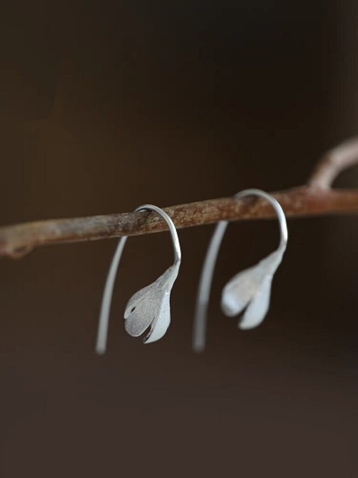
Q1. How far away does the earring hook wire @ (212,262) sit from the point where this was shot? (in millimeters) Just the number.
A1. 162

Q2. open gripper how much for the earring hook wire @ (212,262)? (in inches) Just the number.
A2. 0.5

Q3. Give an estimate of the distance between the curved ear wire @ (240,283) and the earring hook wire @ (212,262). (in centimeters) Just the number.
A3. 4.0

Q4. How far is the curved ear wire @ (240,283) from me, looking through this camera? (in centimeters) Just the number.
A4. 12.2

